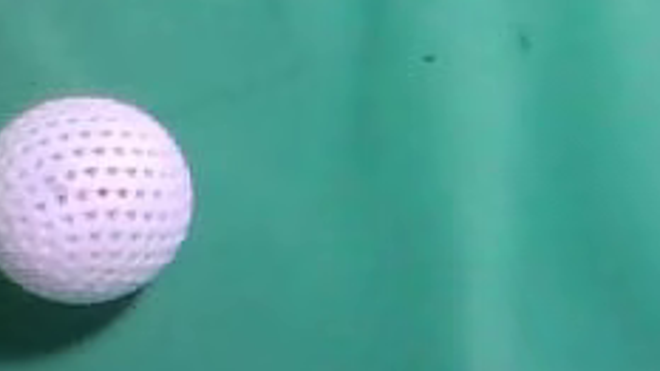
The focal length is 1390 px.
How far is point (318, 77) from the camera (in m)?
0.293
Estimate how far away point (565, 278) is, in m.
0.283
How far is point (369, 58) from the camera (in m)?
0.293
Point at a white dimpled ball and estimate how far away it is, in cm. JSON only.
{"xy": [86, 199], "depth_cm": 25.8}
